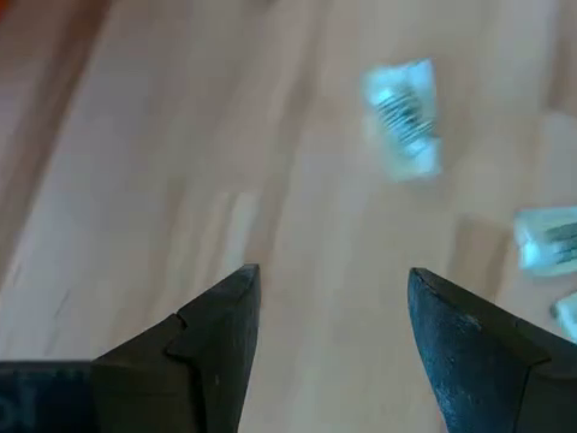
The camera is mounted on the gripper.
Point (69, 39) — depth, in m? Looks like 0.175 m.
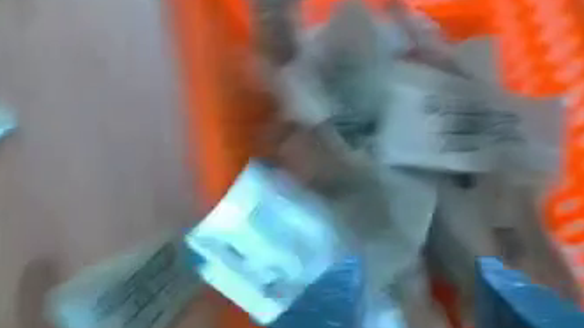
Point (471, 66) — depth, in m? Looks like 0.173 m.
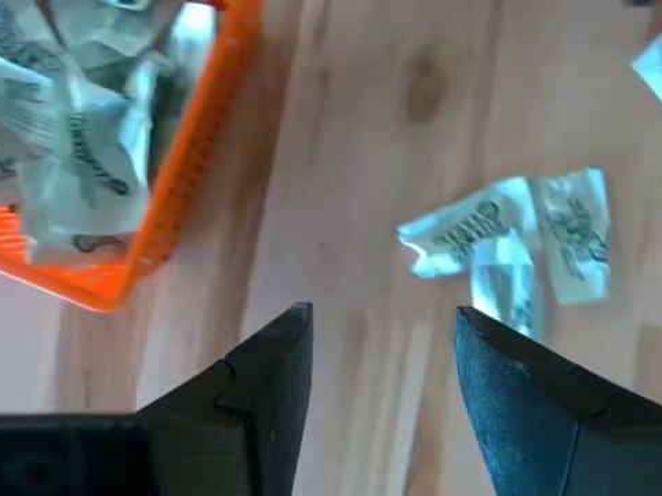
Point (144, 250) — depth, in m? Looks like 0.168 m.
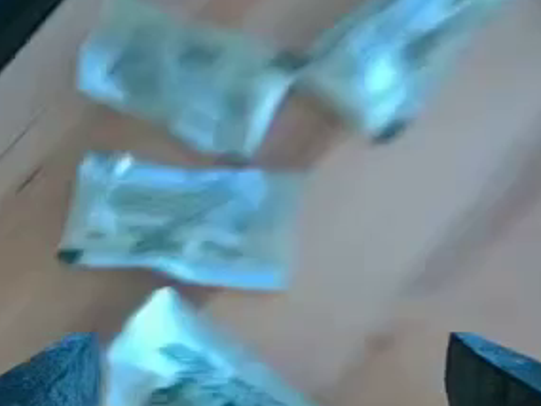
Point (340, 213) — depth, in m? Looks like 0.170 m.
